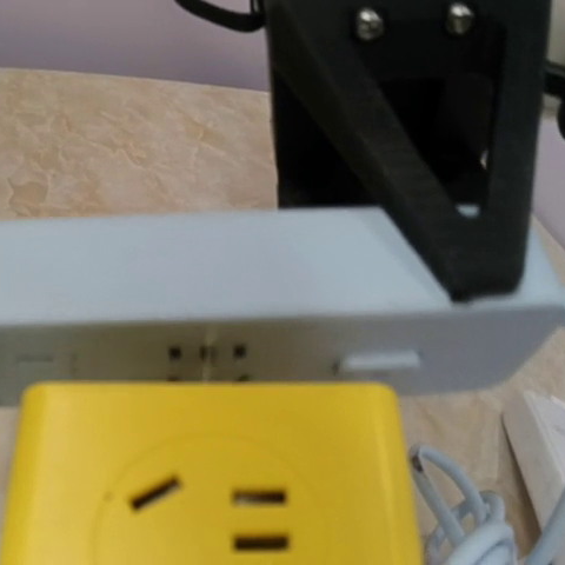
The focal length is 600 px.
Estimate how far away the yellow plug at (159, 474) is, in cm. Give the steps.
Real size ≈ 5.6 cm
Edges: (12, 474), (407, 474)
Size in the image = 407 - 12 = 395 px
Distance from the camera = focal length * real size / size in the image = 600 * 5.6 / 395 = 8.5 cm
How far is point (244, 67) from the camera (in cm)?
64.6
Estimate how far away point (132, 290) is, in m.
0.11
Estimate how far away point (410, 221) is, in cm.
11.2
